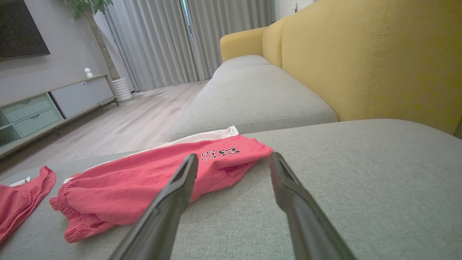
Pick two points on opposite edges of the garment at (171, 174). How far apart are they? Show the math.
Physical size ≈ 28.6 cm
Endpoints: (61, 212), (263, 144)
Apparent size = √((263 - 61)² + (212 - 144)²) = 213 px
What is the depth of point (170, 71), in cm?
345.3
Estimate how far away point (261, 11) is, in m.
2.92
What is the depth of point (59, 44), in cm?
220.3
